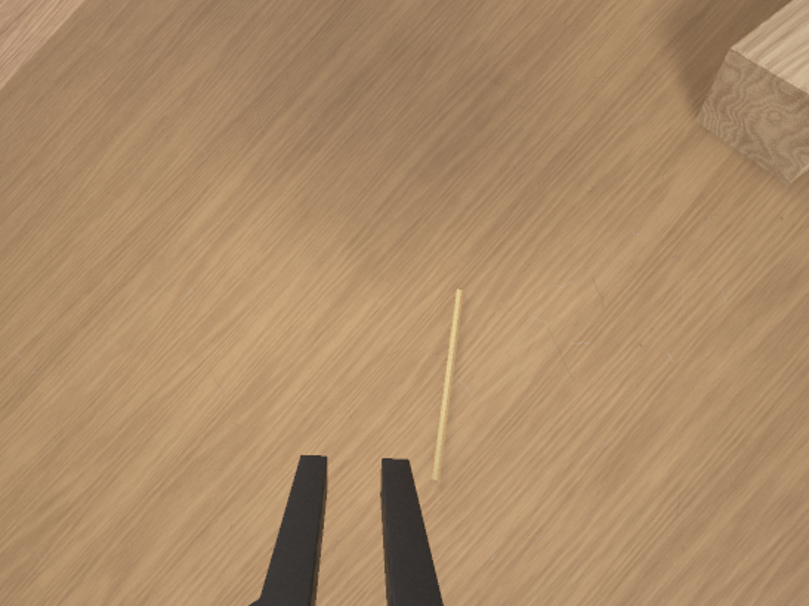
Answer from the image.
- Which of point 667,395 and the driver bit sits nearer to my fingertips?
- the driver bit
